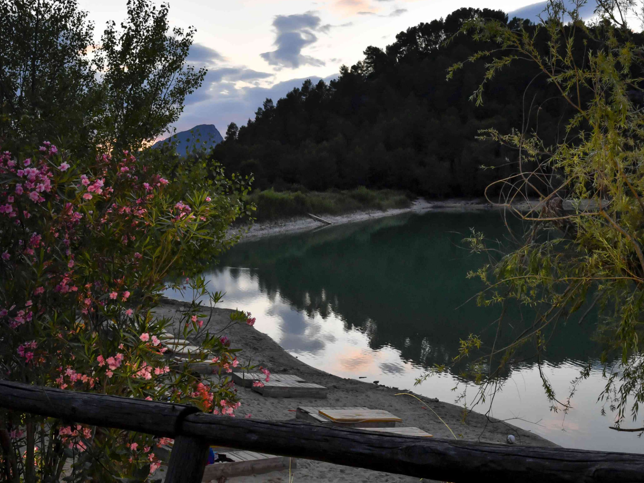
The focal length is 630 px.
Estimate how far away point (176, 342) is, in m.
4.086
